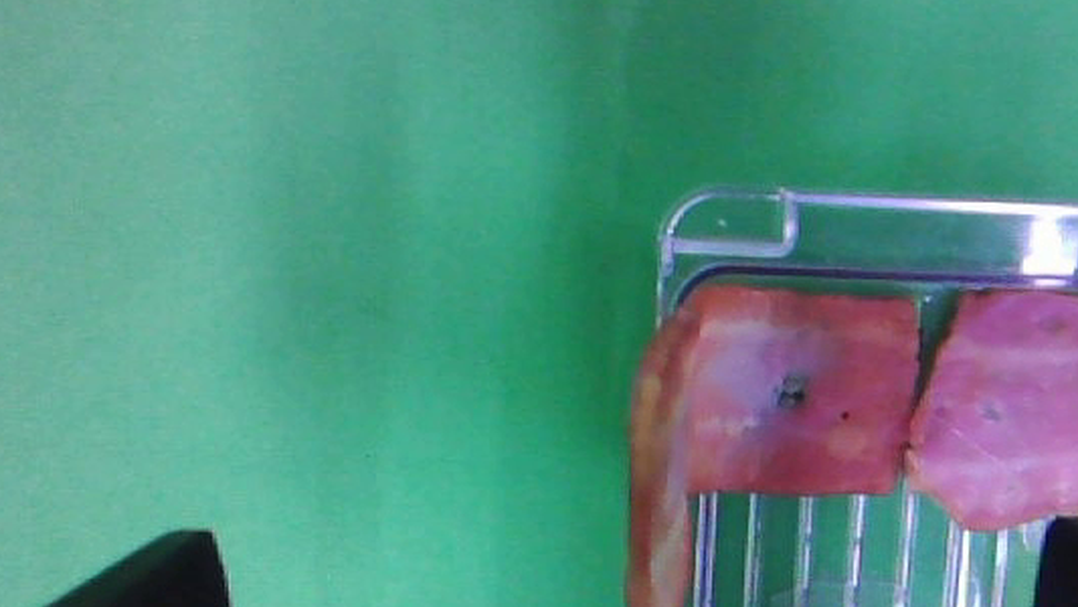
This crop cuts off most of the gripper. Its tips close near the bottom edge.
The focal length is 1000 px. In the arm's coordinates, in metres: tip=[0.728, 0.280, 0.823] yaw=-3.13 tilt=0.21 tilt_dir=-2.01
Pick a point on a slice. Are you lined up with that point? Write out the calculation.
Slice: at (771, 391)
Spot straight below the gripper: (625, 572)
Error right in the picture ≈ 0.039 m
Error up in the picture ≈ 0.004 m
Picture right, in the arm's axes = (cos(yaw), sin(yaw)) = (cos(-3.13), sin(-3.13)) = (-1.000, -0.012)
Picture up, in the arm's axes = (-sin(yaw), cos(yaw)) = (0.012, -1.000)
Move = error right * picture right + error up * picture up = 0.039 * (-1.000, -0.012) + 0.004 * (0.012, -1.000) = (-0.039, -0.004) m
Target = tip + move = (0.728, 0.280) + (-0.039, -0.004) = (0.689, 0.276) m
Distance to move = sqrt((-0.039)^2 + (-0.004)^2) = 0.039 m
Lined up (within 0.02 m)? 0.039 >= 0.02, so no
